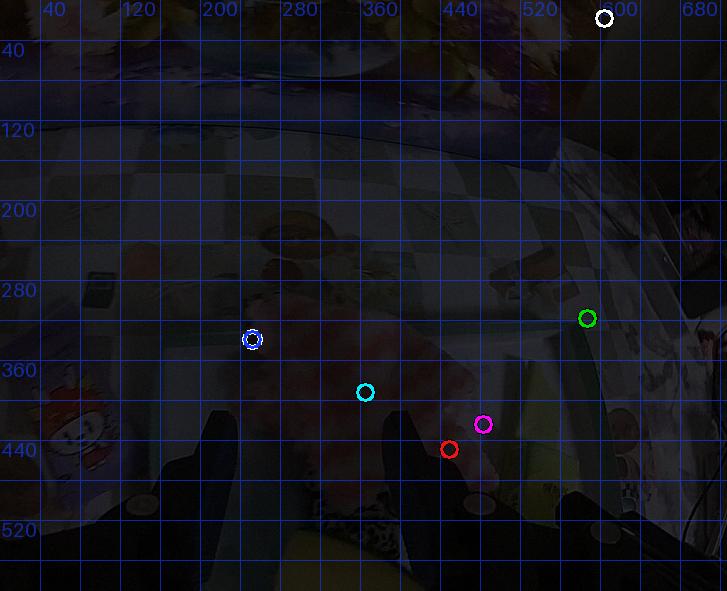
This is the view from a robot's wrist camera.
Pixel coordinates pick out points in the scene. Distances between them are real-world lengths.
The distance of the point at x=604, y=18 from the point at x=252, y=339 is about 41 cm.
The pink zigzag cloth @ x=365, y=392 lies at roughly 18 cm from the camera.
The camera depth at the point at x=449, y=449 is 23 cm.
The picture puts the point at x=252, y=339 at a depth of 22 cm.
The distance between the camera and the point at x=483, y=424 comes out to 27 cm.
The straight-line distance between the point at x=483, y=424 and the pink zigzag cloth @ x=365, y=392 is 13 cm.
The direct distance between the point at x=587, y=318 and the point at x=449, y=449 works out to 21 cm.
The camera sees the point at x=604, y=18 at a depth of 30 cm.
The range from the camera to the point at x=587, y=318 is 35 cm.
